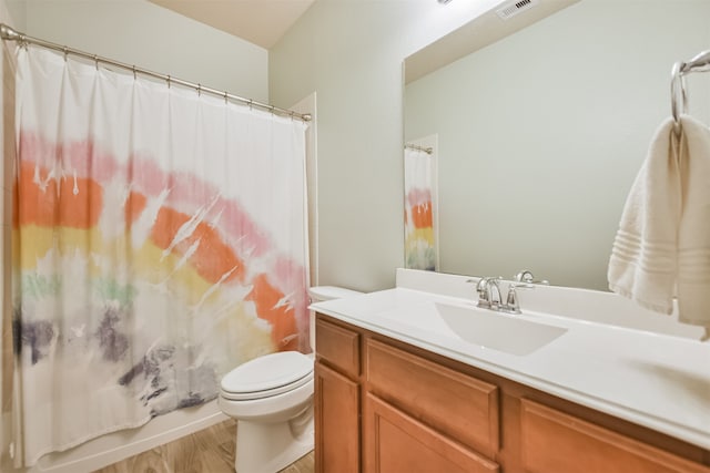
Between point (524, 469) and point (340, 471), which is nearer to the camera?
point (524, 469)

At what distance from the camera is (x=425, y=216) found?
1.37m

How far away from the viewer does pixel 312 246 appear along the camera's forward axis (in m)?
2.09

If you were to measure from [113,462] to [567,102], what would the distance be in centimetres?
254

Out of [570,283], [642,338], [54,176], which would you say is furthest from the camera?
[54,176]

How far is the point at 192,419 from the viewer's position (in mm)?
1709

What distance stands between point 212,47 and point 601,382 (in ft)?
9.21

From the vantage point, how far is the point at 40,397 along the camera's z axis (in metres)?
1.29

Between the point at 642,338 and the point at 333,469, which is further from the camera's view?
the point at 333,469

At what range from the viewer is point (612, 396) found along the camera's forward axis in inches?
19.7

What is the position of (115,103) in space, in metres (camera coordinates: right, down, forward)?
(-1.20, -0.67, 1.48)

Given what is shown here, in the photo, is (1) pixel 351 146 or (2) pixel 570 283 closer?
(2) pixel 570 283

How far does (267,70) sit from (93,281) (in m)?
2.03

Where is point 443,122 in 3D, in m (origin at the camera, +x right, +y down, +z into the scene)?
(0.39, -0.50, 1.29)

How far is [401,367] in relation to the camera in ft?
2.74

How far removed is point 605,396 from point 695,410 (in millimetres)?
109

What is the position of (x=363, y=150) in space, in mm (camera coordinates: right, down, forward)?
(47, -486, 1645)

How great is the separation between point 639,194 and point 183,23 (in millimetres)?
2703

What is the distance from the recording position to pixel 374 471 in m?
0.92

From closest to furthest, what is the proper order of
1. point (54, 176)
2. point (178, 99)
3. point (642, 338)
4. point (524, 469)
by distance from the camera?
point (524, 469)
point (642, 338)
point (54, 176)
point (178, 99)

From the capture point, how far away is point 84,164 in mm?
1395

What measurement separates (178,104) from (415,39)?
51.8 inches

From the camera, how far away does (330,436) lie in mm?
1084
